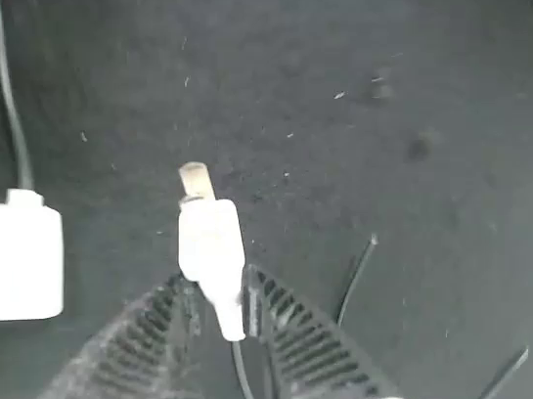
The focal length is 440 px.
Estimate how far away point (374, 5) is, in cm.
28.2
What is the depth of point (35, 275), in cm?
19.3
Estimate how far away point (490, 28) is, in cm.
32.5
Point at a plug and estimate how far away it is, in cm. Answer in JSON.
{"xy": [20, 243], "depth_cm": 19.1}
